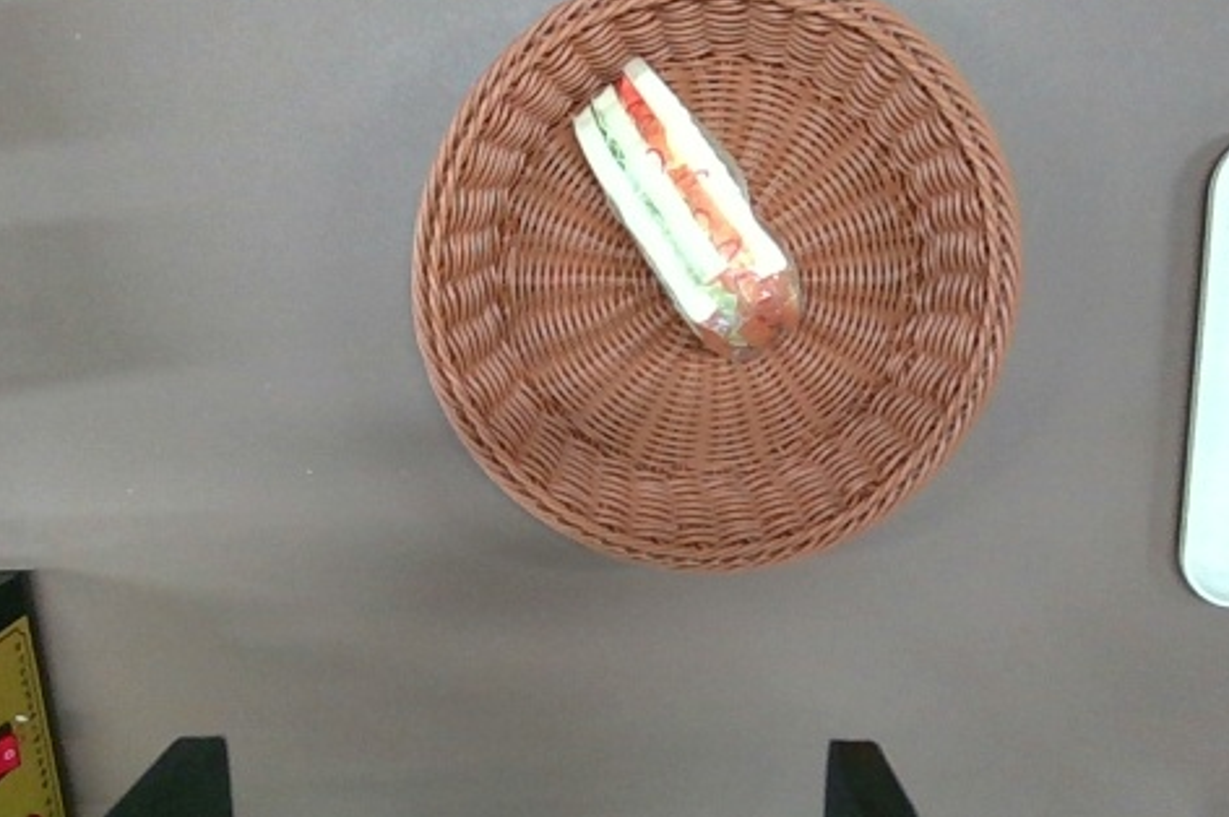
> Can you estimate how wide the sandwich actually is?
51 mm
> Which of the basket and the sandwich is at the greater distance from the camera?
the basket
